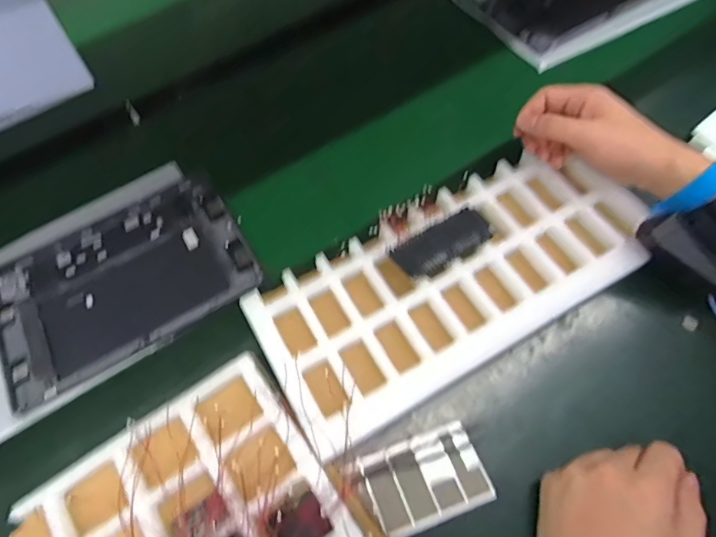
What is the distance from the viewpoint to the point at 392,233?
1.412 ft

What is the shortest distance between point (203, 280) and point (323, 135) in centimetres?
34.5

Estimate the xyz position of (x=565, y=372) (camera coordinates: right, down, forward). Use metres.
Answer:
(0.177, 0.089, 0.419)

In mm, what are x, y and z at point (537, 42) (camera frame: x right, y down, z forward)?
(224, -286, 594)

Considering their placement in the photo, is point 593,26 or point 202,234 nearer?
point 202,234

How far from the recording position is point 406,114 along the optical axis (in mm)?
633

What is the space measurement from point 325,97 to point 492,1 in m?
0.260

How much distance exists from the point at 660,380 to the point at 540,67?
378mm

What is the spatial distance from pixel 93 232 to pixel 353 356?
31.7 cm

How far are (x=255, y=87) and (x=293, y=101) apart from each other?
62mm

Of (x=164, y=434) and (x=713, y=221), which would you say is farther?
(x=713, y=221)

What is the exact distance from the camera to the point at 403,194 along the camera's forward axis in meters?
0.708

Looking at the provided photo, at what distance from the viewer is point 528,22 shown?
0.635m

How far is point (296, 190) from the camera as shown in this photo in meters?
0.750

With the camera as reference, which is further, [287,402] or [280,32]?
[280,32]

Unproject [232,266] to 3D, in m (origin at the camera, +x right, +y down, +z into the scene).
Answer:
(-0.129, -0.002, 0.458)

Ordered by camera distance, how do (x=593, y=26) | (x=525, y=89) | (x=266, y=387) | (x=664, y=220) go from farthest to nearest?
(x=593, y=26)
(x=525, y=89)
(x=664, y=220)
(x=266, y=387)

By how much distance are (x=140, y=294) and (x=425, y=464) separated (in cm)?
31.0

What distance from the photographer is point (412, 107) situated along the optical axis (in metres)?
0.622

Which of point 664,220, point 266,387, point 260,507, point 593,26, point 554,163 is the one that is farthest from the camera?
point 593,26

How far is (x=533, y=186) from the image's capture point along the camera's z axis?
483 mm

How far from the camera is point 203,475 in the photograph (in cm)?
33.6

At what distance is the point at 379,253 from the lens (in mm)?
420
